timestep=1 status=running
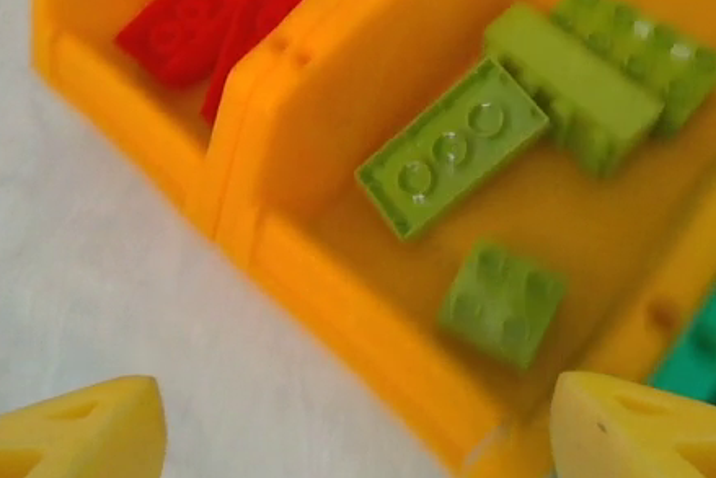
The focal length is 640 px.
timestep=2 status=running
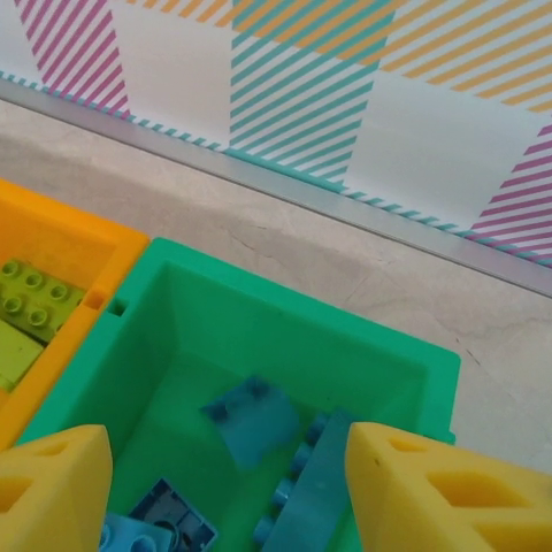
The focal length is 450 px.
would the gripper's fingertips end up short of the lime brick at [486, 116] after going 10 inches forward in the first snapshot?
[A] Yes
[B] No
B
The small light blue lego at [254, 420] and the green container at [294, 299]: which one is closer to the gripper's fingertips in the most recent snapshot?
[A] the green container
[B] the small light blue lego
A
